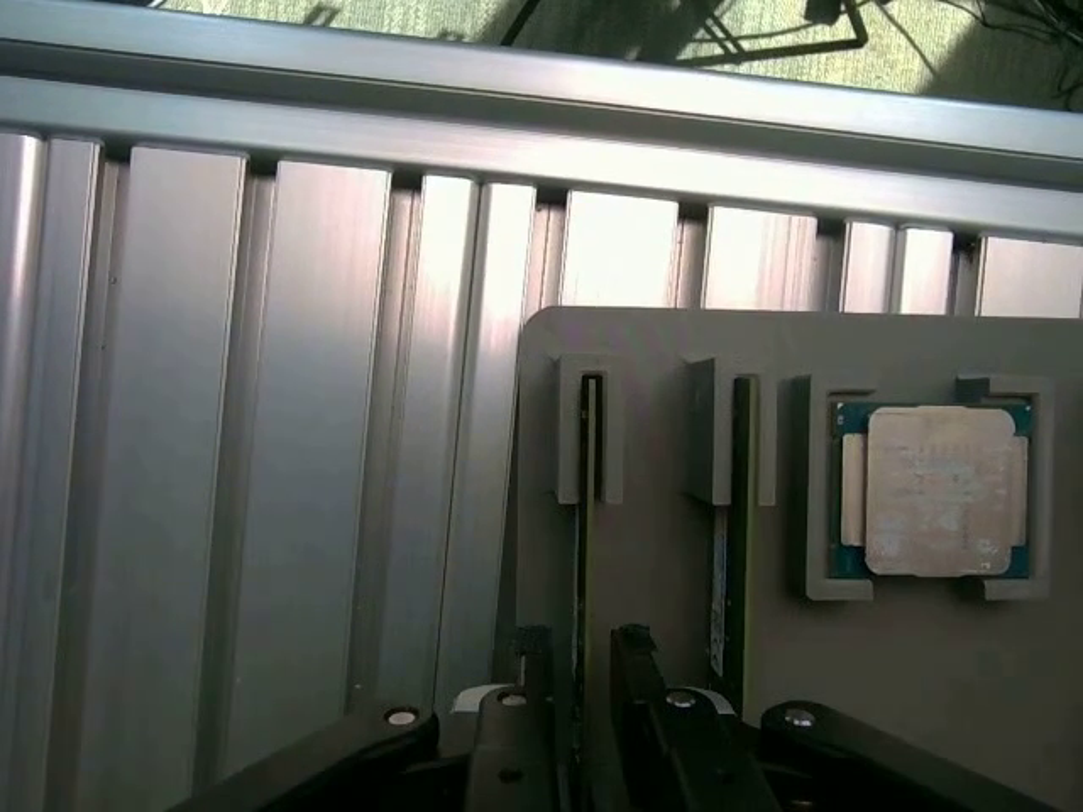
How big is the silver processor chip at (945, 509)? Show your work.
Actual size ≈ 4.3 cm
Endpoints: (945, 406), (945, 576)
Size in pixels = 576 − 406 = 170 px
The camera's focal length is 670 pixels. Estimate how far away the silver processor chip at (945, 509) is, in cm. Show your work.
Distance from the camera = focal length × actual size ÷ size in pixels = 670 × 4.3 ÷ 170 = 16.9 cm
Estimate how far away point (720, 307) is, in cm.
18.6
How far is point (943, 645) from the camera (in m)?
0.18
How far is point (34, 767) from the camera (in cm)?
17.9
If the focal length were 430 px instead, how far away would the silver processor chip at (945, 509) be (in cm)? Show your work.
Distance from the camera = focal length × actual size ÷ size in pixels = 430 × 4.3 ÷ 170 = 10.9 cm
